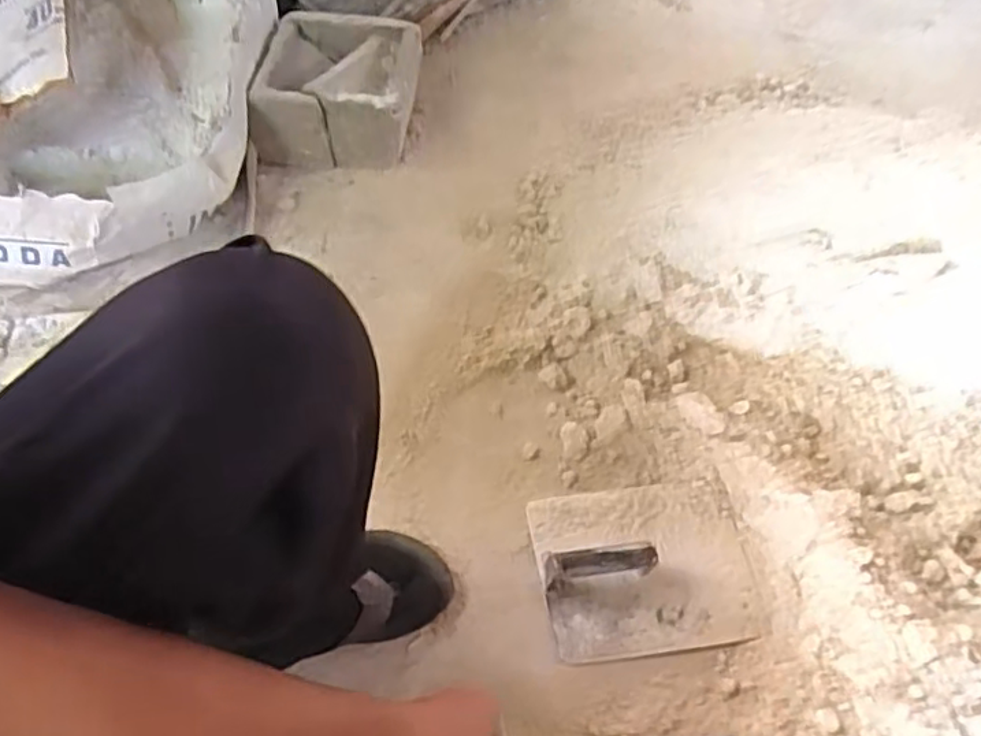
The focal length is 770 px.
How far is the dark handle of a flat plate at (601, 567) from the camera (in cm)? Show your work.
Edge pixels: (544, 574), (658, 555)
True span ≈ 11.0 cm
Span in pixels = sqrt((658 - 544)^2 + (574 - 555)^2) = 116 px
Distance = focal length * true span / span in pixels = 770 * 11.0 / 116 = 73.0 cm
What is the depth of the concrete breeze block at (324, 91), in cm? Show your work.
Edge pixels: (249, 90), (417, 90)
True span ≈ 22.9 cm
Span in pixels = 417 - 249 = 168 px
Distance = focal length * true span / span in pixels = 770 * 22.9 / 168 = 105.0 cm
